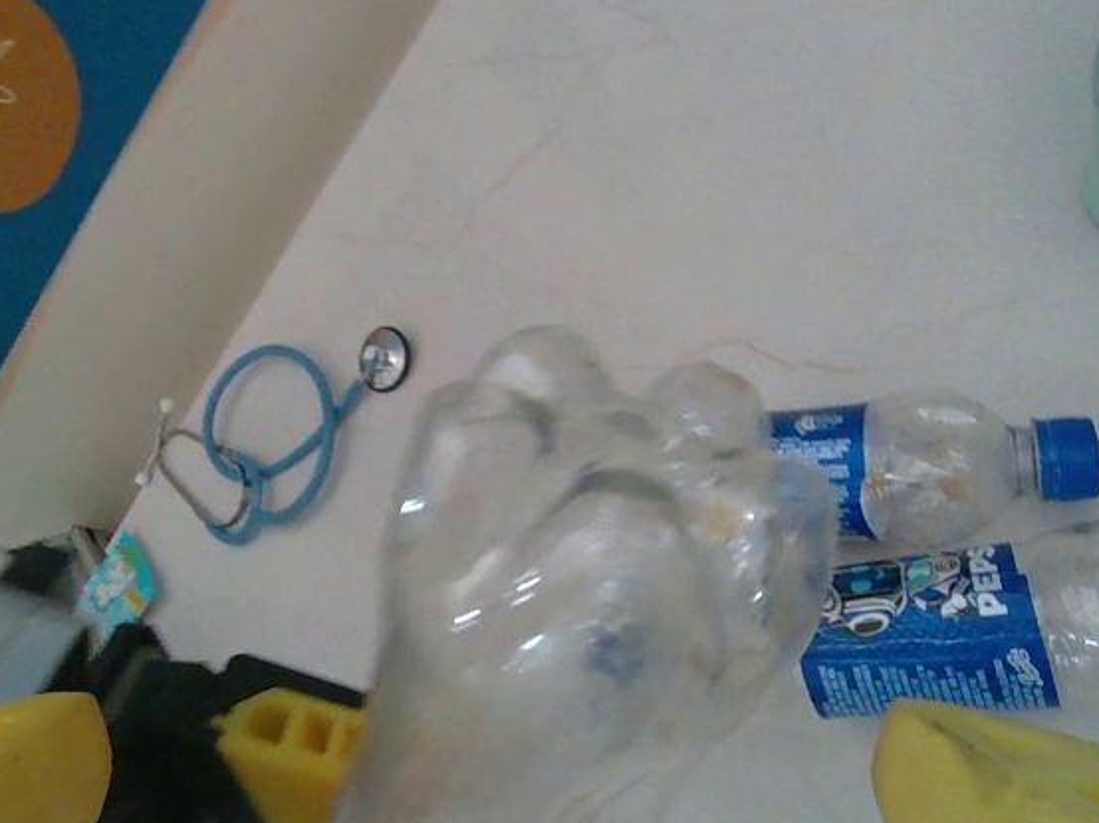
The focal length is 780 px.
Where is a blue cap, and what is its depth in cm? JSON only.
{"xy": [1068, 441], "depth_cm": 27.1}
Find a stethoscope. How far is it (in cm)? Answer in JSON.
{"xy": [385, 352], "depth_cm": 53.9}
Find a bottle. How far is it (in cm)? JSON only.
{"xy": [927, 467], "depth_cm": 28.3}
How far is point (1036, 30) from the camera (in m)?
0.36
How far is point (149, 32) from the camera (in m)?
0.59
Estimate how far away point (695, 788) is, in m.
0.35
